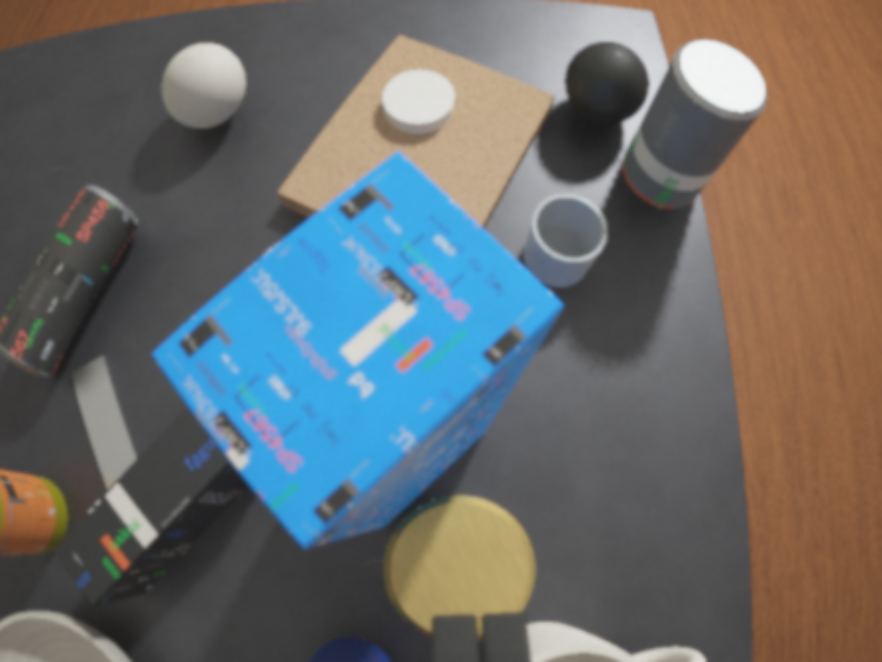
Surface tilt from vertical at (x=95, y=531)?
Approx. 90 degrees
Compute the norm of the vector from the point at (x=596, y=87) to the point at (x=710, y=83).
Approx. 9.9 cm
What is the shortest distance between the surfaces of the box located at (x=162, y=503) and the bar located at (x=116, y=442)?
Approx. 1.8 cm
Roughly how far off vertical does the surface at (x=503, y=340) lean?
Approx. 89 degrees
